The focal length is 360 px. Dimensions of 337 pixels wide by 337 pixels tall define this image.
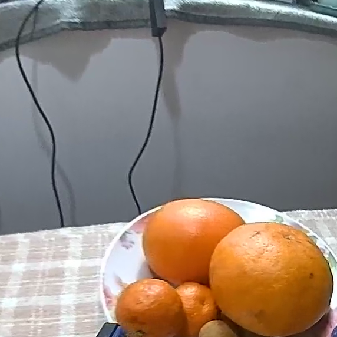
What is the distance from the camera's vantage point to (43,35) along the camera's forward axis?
38.8 cm

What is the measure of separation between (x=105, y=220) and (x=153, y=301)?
14.70 inches

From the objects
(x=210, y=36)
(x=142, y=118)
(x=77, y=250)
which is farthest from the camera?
(x=142, y=118)

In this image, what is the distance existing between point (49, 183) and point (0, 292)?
258 mm

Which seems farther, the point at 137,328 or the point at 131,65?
the point at 131,65

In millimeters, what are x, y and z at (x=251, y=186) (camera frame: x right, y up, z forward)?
(129, -27, 555)

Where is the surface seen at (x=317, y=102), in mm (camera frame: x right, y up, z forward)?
(214, 103, 495)

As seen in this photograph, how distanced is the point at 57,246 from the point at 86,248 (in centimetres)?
2.7

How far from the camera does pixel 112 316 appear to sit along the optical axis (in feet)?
0.671

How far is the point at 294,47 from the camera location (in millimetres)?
447

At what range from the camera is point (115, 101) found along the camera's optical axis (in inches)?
18.03

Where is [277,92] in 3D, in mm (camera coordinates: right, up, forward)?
(147, 109, 481)

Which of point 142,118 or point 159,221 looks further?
point 142,118

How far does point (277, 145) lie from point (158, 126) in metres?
0.180

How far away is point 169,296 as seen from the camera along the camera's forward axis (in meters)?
0.189

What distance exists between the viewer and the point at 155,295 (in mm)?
186

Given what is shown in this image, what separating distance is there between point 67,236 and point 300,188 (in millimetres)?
401

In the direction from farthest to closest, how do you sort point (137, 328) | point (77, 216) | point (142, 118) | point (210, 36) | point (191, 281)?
point (77, 216) > point (142, 118) > point (210, 36) > point (191, 281) > point (137, 328)

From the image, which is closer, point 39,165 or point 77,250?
point 77,250

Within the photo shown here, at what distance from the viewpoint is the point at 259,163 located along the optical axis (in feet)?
1.752

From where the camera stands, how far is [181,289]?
0.218 m

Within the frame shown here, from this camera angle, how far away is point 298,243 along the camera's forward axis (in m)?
0.182

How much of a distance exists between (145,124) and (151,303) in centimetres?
32.6
